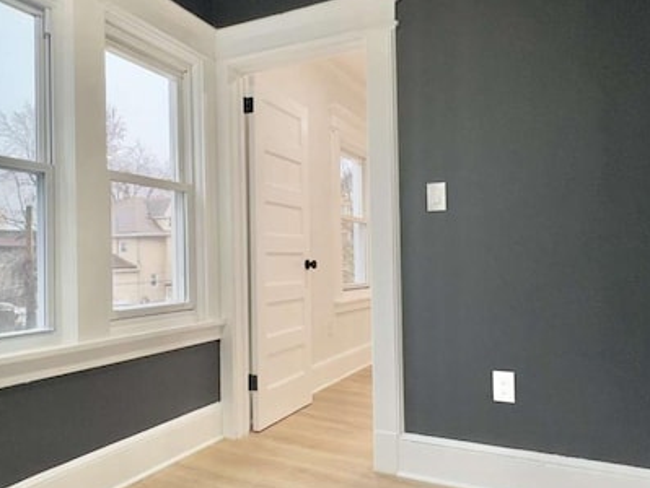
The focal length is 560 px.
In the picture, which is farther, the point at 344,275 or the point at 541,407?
the point at 344,275

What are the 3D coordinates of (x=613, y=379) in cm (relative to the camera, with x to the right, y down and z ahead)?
(111, 53, 235)

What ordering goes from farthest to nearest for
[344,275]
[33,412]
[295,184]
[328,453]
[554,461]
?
[344,275], [295,184], [328,453], [554,461], [33,412]

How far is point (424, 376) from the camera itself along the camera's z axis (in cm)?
263

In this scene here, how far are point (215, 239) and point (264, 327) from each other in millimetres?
621

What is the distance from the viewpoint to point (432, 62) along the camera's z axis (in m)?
2.64

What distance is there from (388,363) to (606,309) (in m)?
0.91

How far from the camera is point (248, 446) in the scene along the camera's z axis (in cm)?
294

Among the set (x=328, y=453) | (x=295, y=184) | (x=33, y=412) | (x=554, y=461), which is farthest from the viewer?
(x=295, y=184)

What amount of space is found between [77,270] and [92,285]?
0.10 m

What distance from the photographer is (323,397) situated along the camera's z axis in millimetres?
4068

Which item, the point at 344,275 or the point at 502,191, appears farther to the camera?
the point at 344,275

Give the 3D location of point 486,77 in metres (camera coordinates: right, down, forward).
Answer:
(0.69, -0.73, 2.55)

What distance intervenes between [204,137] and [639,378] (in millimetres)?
2256

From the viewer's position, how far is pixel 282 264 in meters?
3.58

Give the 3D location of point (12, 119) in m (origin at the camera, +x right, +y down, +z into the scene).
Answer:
(-1.20, -0.48, 1.99)

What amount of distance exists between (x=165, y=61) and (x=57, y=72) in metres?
0.76

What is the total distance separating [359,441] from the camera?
10.1 ft

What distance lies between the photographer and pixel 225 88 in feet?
10.1

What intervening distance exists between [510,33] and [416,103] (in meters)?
0.47

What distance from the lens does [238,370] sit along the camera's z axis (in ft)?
10.2

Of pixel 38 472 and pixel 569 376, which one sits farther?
pixel 569 376

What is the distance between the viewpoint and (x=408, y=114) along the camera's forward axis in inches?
105
